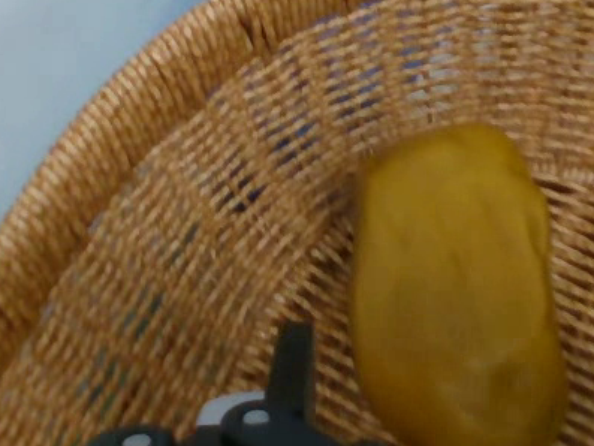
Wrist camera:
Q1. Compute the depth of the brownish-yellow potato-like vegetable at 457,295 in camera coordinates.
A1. 21 centimeters

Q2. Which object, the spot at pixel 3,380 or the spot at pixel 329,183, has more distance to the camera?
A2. the spot at pixel 329,183

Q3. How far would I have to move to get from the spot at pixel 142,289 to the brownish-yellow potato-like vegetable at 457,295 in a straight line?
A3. 9 centimeters

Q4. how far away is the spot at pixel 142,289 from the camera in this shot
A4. 25 centimeters

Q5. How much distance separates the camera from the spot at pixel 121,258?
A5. 24 centimeters

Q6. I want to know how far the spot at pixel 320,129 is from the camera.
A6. 27 centimeters

